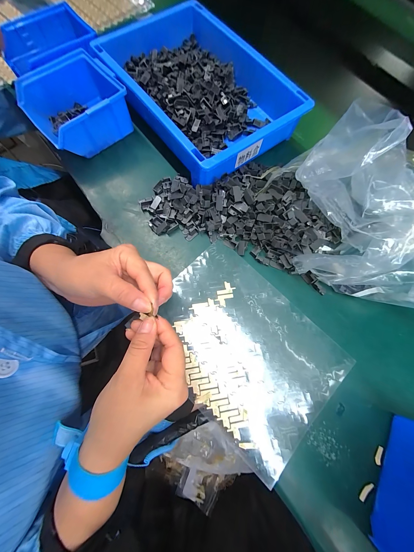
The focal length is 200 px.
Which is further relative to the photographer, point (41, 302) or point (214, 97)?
point (214, 97)

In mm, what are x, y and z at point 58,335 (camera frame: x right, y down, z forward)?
(-170, 68, 234)

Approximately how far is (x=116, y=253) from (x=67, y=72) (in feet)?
1.108

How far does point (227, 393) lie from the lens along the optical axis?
253 millimetres

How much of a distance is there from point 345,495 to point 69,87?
67.3 cm

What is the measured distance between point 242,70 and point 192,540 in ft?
3.160

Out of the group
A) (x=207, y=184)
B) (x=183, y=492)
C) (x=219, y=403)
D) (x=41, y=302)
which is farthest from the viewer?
(x=183, y=492)

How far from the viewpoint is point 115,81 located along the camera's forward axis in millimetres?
299

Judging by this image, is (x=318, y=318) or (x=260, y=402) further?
(x=318, y=318)

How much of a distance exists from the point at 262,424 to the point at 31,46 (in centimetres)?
66.5

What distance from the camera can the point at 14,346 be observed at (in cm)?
17.7

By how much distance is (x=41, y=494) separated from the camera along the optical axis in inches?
6.83

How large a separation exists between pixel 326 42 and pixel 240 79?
33.7 centimetres

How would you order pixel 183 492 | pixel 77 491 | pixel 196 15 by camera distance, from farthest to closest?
pixel 183 492 > pixel 196 15 > pixel 77 491

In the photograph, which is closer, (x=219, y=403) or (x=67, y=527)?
(x=67, y=527)

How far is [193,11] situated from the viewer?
336 millimetres

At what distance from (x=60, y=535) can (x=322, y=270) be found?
0.360 m

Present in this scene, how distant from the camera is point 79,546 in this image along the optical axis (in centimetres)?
14.8

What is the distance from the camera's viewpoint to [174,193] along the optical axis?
0.317 metres

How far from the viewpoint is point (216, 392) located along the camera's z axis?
0.251 m

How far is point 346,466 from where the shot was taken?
23.7cm

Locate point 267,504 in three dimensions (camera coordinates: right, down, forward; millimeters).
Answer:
(150, 564, 503)

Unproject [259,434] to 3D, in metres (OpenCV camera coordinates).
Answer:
(0.062, 0.187, 0.241)
